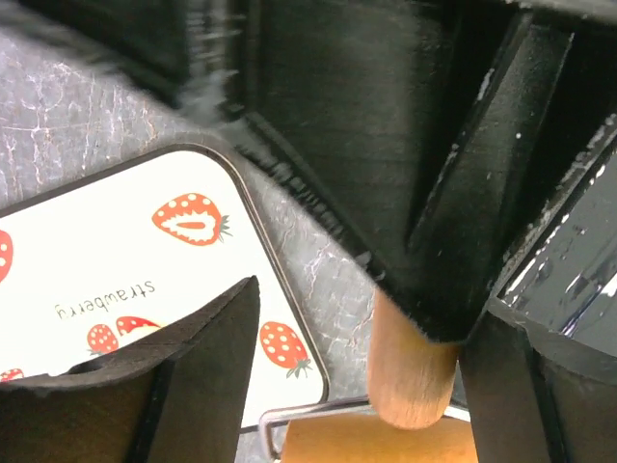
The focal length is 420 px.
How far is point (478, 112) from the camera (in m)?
0.068
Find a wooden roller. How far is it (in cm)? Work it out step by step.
Location: (411, 364)
Endpoints: (369, 357), (455, 367)
Apparent size = √((455 − 369)² + (367 − 357)²) = 87 px
Actual size ≈ 2.5 cm
Depth = focal length × actual size / apparent size = 420 × 2.5 / 87 = 12.1 cm
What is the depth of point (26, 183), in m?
0.349
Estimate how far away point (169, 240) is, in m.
0.352
